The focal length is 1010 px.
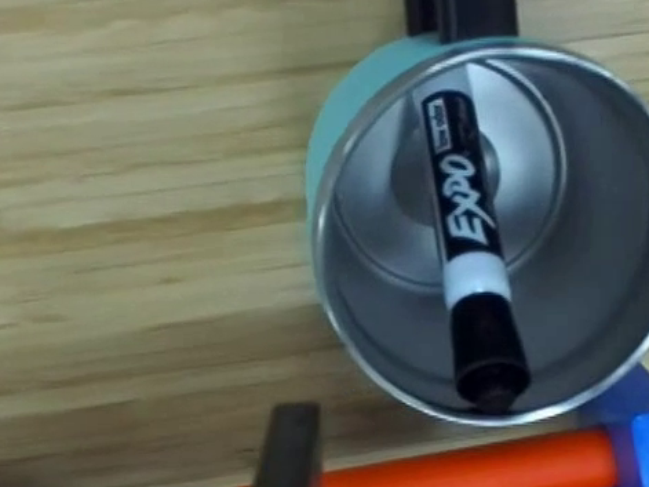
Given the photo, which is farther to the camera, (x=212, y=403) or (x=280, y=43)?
(x=212, y=403)

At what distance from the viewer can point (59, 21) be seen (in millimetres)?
327

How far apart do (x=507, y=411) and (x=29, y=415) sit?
0.623ft

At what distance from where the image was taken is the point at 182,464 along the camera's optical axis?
1.188 ft

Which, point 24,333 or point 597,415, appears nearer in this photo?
point 597,415

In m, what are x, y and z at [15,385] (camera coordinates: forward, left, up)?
(0.355, 0.105, -0.049)

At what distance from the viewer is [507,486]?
289 millimetres

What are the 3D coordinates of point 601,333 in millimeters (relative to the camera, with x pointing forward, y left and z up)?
(251, -70, -23)

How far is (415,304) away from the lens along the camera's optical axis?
307 mm

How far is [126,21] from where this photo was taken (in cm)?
32.7

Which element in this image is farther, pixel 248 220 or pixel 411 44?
pixel 248 220

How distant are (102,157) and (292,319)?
81mm

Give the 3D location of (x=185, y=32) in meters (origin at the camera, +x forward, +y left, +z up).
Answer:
(0.328, 0.043, 0.065)

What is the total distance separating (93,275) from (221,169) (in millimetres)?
56

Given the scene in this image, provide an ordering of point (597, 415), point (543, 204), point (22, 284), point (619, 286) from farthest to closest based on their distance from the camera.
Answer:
point (22, 284), point (543, 204), point (597, 415), point (619, 286)

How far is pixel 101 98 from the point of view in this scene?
13.08 inches

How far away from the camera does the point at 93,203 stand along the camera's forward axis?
0.340 meters

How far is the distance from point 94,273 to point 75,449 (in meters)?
0.065

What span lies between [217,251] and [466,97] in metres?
0.102

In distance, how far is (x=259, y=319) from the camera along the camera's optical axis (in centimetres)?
34.9

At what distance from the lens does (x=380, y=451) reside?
14.14 inches

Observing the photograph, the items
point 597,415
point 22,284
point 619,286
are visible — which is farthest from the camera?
point 22,284
